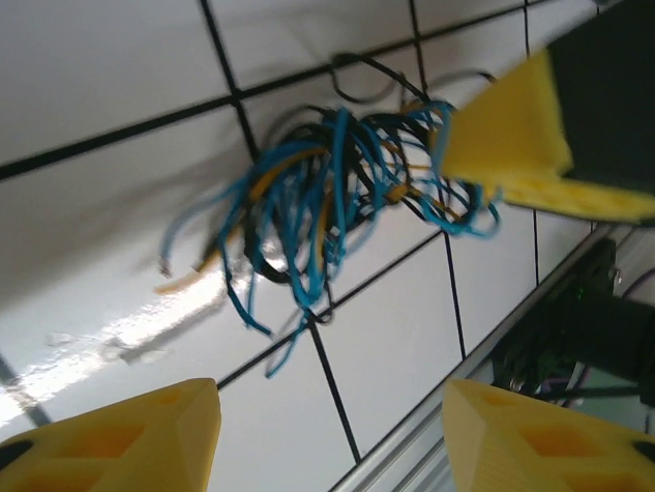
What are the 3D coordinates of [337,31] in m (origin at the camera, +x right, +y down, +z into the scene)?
(0.004, -0.087, 0.165)

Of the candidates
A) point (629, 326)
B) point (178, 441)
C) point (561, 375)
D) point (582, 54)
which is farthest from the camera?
point (561, 375)

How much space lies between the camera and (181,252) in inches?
5.64

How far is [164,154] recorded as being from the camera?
0.13m

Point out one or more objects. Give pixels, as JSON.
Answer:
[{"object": "cables", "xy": [318, 205]}]

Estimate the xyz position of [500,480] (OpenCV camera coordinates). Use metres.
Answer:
(0.028, 0.038, 0.065)

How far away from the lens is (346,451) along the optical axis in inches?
8.63

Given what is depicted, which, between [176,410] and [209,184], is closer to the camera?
[176,410]

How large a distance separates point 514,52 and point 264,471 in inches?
10.52

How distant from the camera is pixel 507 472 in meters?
0.06

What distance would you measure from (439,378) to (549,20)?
0.24 m

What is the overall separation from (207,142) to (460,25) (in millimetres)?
152

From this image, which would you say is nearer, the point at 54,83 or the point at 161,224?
the point at 54,83

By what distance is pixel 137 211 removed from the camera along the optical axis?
0.431 feet

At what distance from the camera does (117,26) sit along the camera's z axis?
0.12m

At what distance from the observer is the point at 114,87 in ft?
0.40

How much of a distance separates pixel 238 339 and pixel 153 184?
69mm

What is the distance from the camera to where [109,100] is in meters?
0.12
